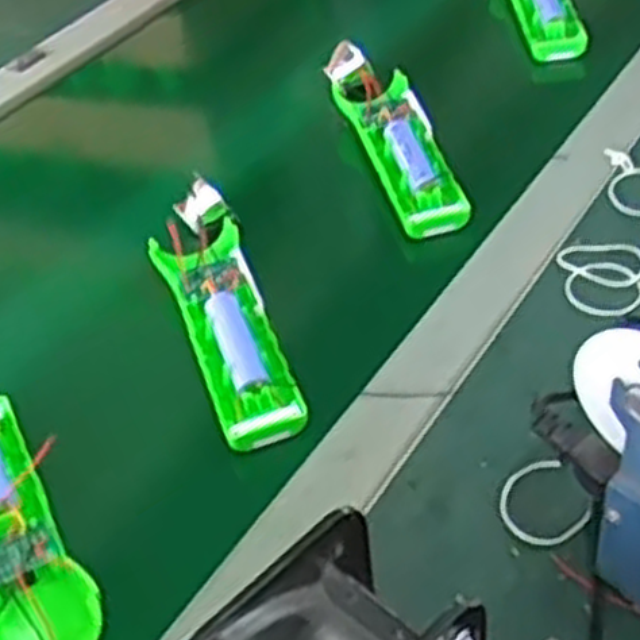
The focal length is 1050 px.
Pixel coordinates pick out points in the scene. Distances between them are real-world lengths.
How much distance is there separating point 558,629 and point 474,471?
0.284ft

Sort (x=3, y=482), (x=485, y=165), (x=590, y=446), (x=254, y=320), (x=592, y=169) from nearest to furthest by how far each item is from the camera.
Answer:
(x=590, y=446) → (x=3, y=482) → (x=254, y=320) → (x=592, y=169) → (x=485, y=165)

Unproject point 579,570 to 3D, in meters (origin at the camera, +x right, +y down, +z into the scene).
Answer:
(0.114, 0.110, 0.463)

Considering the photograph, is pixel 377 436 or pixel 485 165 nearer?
pixel 377 436

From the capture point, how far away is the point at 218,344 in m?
0.564

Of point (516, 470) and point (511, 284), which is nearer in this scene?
point (516, 470)

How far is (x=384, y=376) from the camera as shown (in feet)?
1.825

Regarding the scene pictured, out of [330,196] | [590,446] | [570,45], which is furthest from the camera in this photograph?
[330,196]

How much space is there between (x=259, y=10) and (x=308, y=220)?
245 mm

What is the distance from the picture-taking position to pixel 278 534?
1.588ft

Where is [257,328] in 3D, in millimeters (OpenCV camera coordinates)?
(-34, 5, 572)

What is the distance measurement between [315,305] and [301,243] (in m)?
0.080

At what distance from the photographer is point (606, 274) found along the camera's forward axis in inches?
23.56

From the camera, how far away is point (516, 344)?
566mm

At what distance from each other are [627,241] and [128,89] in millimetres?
629

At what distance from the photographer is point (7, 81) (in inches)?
33.09

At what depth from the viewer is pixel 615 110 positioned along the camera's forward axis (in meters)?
0.692

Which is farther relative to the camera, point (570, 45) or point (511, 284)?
point (570, 45)

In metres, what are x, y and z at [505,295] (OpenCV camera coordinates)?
(0.102, -0.014, 0.574)

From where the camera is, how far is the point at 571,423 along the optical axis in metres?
0.444

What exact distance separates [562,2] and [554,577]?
0.506m

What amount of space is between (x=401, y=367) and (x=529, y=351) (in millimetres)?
70

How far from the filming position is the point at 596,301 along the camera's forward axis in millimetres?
585
